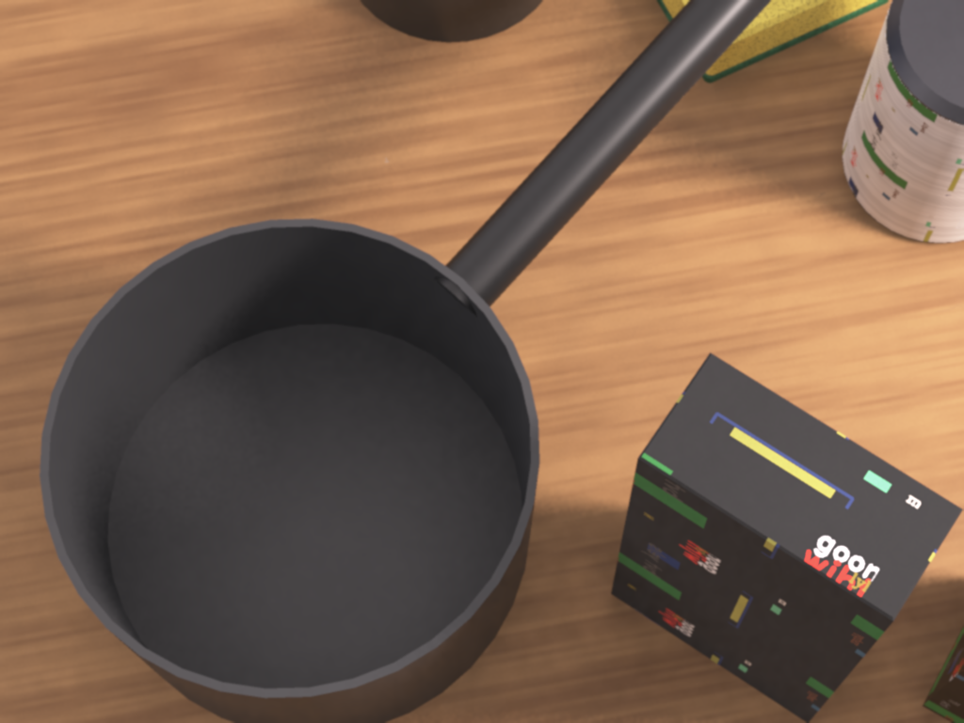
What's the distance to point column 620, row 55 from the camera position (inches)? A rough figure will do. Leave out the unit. 33
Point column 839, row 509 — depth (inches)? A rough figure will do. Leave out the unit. 23
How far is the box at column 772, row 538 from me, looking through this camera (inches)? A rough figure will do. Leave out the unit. 23
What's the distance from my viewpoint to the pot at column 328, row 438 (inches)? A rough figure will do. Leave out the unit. 30
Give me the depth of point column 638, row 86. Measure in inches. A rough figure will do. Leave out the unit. 28
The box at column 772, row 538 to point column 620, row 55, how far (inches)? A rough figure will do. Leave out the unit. 12
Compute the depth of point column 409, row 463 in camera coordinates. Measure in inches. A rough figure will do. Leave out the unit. 30
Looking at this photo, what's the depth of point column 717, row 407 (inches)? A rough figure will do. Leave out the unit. 23
